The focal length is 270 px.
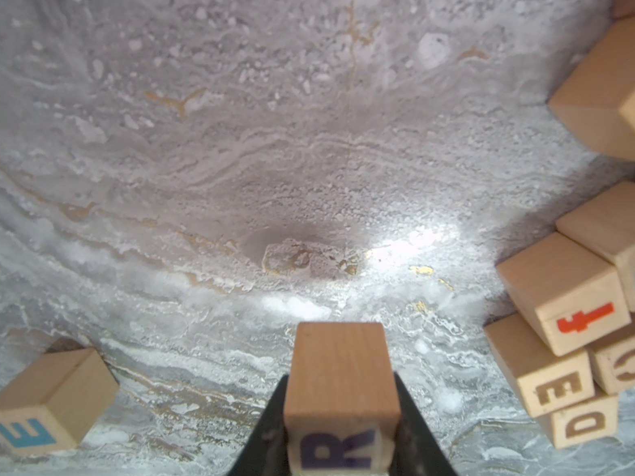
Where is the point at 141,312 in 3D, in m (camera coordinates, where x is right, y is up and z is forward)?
(-0.084, -0.034, 0.141)

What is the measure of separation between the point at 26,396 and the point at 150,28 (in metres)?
0.152

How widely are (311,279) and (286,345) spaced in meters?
0.041

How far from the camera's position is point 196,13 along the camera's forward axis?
3.52 inches

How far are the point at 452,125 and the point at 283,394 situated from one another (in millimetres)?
104

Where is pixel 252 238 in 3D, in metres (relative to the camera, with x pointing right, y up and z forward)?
(-0.028, 0.000, 0.121)

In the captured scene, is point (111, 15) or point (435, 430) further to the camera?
point (435, 430)

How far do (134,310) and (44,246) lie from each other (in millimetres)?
43

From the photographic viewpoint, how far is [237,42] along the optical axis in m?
0.092

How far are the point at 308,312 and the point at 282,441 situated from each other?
65mm

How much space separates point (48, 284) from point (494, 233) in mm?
202

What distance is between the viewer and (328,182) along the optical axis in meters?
0.109

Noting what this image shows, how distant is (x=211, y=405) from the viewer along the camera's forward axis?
168mm

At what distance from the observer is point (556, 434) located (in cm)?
12.4

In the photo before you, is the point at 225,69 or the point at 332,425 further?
the point at 225,69

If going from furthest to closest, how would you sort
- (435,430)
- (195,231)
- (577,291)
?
(435,430) → (195,231) → (577,291)

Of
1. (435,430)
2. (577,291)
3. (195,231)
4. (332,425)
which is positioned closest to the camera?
(332,425)

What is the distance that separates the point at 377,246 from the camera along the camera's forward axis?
0.120 metres

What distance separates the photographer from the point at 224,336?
0.145 meters

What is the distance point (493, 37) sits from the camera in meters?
0.086

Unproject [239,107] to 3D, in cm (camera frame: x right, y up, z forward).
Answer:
(-2.8, 4.4, 10.0)

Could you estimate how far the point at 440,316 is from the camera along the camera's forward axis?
134mm

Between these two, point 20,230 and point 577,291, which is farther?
point 20,230
